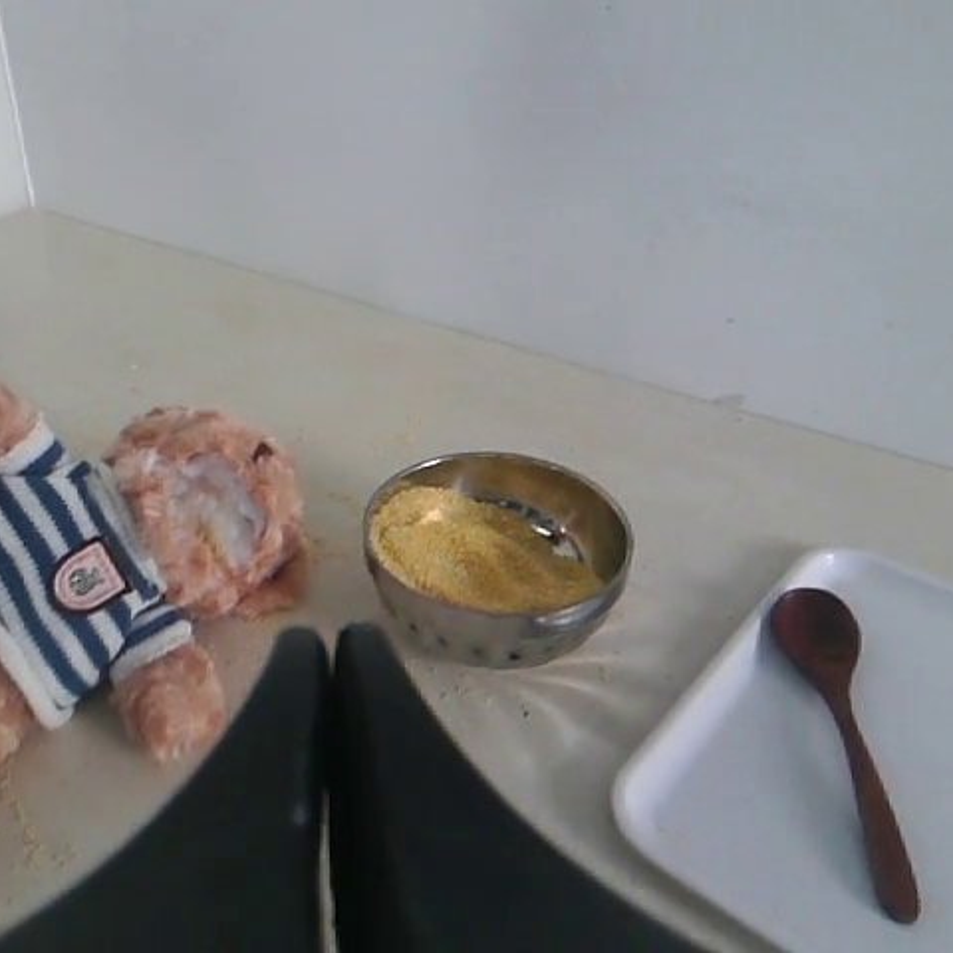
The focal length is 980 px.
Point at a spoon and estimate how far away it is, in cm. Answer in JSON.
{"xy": [815, 626], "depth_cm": 51.5}
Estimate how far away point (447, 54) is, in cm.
74.3
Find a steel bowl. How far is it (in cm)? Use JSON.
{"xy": [560, 501], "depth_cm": 54.8}
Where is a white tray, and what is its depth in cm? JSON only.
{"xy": [735, 795], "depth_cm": 44.6}
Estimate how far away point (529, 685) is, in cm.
50.6
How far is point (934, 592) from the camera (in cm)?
54.7
